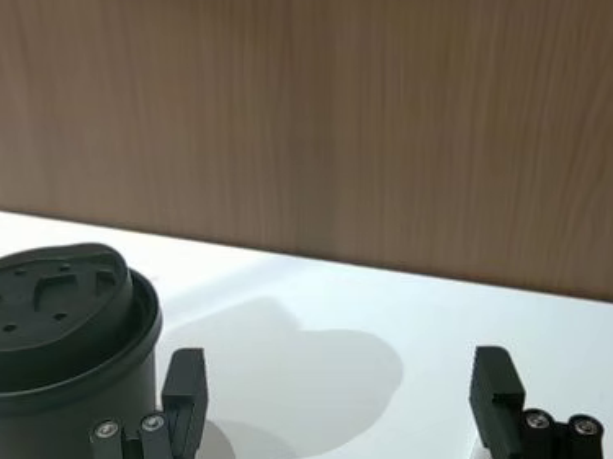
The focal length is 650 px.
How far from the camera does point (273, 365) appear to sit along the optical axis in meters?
0.369

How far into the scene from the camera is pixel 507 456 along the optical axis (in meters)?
0.147

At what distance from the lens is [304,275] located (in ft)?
1.488

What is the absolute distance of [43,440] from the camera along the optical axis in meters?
0.222

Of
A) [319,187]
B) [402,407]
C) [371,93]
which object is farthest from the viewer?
[319,187]

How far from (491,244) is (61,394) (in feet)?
0.989

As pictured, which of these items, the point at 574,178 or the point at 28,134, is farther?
the point at 28,134

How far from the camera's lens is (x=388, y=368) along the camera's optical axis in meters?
0.364

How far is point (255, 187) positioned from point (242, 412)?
0.182 metres

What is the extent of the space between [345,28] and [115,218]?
0.249 metres

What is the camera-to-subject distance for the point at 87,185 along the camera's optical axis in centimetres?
51.5

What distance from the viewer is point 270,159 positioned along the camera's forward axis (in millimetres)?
452

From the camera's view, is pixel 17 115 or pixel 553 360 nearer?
pixel 553 360

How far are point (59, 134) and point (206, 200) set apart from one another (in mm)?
130

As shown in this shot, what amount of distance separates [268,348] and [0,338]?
18.9 centimetres

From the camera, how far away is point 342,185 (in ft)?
1.456

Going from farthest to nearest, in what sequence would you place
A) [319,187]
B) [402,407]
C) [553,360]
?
[319,187] > [553,360] > [402,407]

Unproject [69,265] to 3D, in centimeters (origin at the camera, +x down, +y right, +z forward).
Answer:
(1.5, -9.6, 25.9)

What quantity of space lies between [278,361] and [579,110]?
22.7cm

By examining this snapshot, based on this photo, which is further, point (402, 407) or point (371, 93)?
point (371, 93)

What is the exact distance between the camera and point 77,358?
21.8cm

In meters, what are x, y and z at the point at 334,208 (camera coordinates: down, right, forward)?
(-0.015, 0.019, 0.454)

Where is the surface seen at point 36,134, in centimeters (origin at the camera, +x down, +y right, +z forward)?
(-7.5, -21.4, 50.7)
